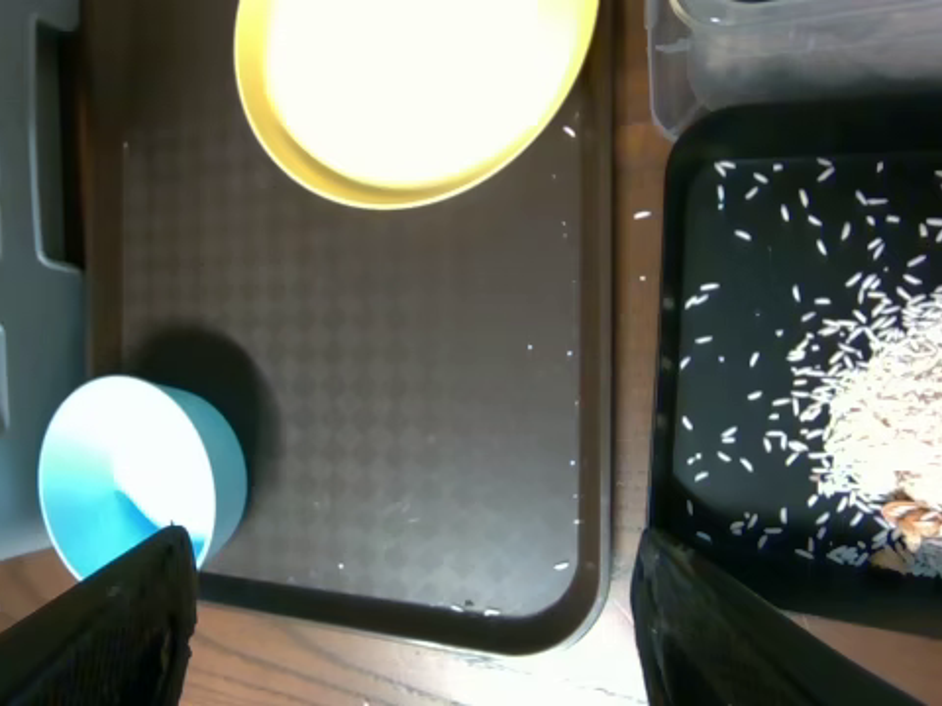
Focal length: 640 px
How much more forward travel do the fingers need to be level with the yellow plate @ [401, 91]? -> Approximately 274 mm.
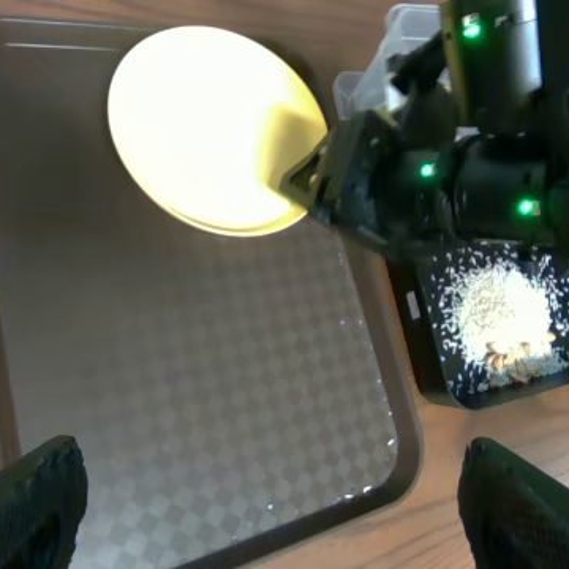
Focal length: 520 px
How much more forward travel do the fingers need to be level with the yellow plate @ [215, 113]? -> Approximately 372 mm.
